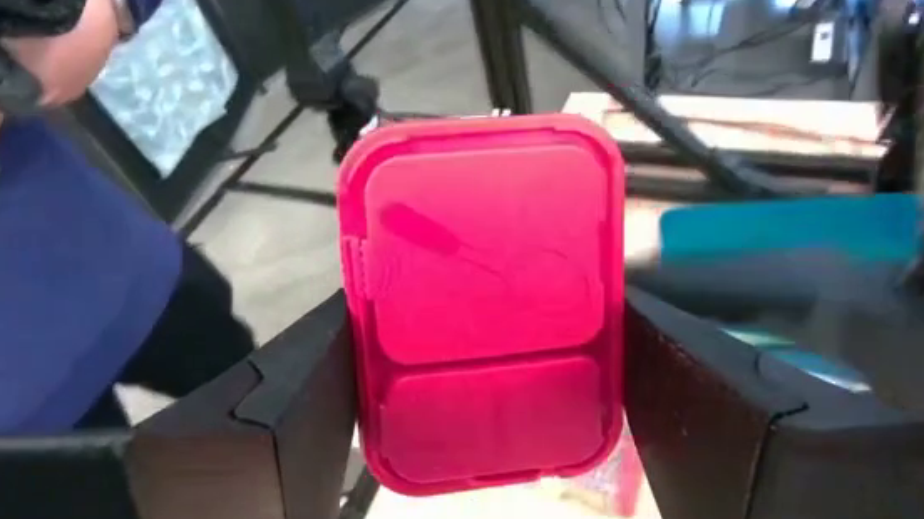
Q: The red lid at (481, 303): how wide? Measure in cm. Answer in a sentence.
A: My estimate is 4.5 centimeters.
